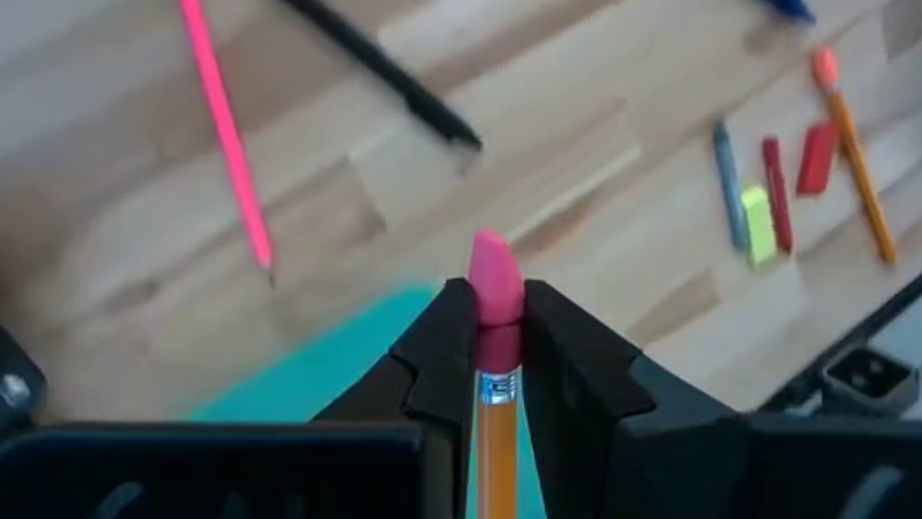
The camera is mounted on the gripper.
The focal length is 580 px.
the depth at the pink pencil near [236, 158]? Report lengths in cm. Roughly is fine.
26 cm
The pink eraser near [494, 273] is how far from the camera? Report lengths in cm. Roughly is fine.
10 cm
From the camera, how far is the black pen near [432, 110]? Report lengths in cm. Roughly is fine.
29 cm
